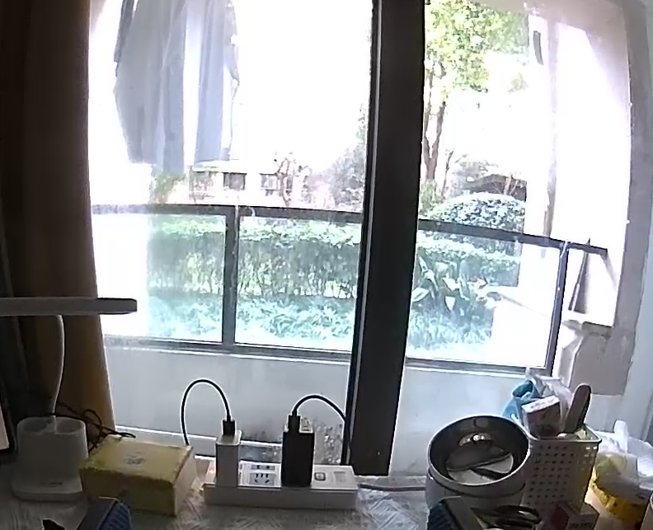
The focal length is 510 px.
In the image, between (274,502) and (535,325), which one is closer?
(274,502)

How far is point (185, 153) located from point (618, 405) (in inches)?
88.28

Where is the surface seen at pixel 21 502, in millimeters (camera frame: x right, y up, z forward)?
(-365, -270, 477)

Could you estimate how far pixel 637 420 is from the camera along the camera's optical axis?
6.748ft

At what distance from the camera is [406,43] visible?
0.709 metres

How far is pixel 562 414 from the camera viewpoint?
1.863 feet

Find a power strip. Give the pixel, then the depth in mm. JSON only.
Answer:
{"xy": [271, 487], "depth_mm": 566}

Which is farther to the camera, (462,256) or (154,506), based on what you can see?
(462,256)

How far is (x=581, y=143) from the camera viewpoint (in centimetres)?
193.6

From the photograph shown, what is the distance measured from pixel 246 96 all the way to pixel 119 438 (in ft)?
1.760

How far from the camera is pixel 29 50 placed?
1.845 ft

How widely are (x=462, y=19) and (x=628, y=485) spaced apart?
1.860m

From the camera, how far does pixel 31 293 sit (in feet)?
2.022

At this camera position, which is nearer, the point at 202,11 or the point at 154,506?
the point at 154,506

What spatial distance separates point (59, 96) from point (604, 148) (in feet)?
6.769

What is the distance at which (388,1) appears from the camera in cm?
70.4

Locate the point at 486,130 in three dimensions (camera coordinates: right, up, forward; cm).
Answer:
(64.4, 56.2, 195.1)

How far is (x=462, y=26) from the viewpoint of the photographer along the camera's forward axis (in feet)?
6.100
